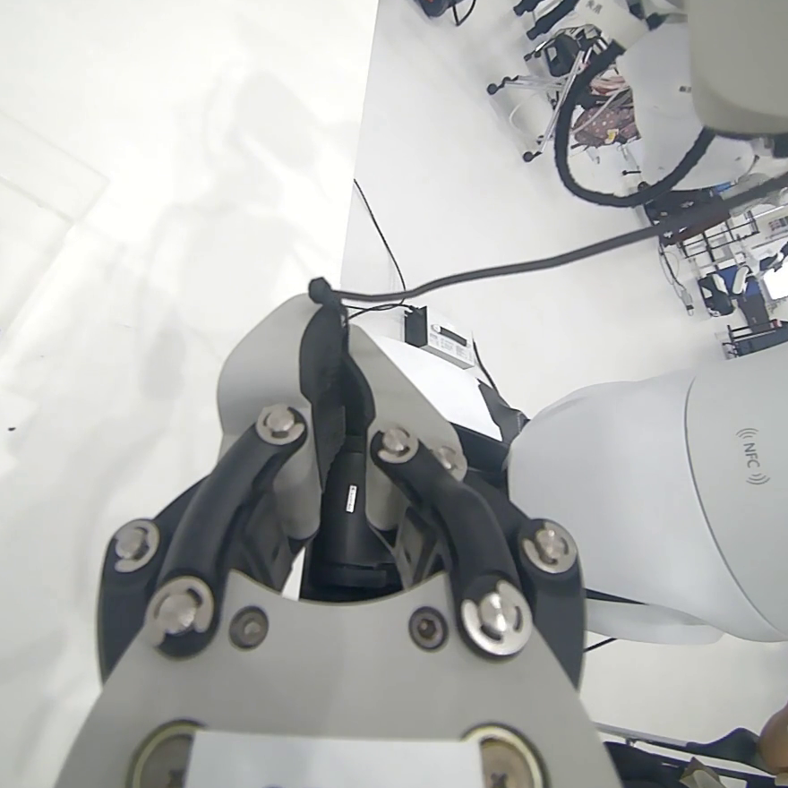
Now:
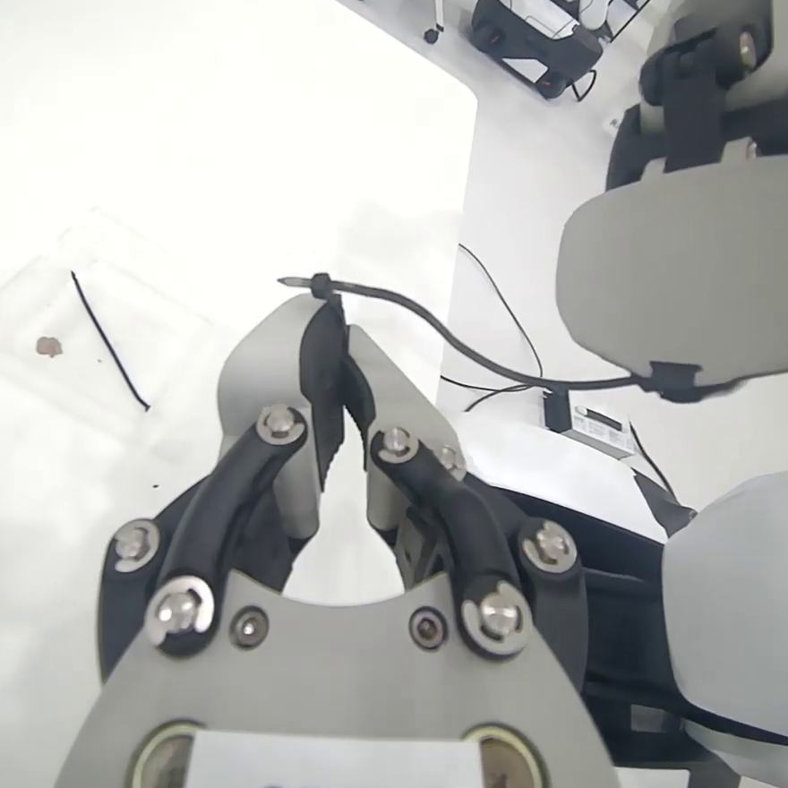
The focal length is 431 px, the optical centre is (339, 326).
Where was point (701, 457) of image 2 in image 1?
[523, 366]
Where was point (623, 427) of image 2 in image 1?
[467, 342]
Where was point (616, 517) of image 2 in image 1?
[470, 422]
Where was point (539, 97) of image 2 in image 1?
[421, 12]
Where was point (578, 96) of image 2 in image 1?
[457, 20]
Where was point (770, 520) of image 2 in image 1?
[603, 421]
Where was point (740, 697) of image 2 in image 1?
hidden
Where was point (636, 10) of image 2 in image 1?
out of view
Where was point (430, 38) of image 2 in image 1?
out of view
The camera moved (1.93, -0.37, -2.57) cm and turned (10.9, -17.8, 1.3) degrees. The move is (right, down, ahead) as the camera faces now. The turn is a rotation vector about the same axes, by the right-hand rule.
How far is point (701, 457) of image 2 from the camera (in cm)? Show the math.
In image 1: (523, 366)
Lens distortion: too large to triangulate
Depth by eye ≈ 147.4 cm
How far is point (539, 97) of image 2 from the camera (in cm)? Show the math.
In image 1: (421, 12)
Lens distortion: too large to triangulate
Depth by eye ≈ 231.3 cm
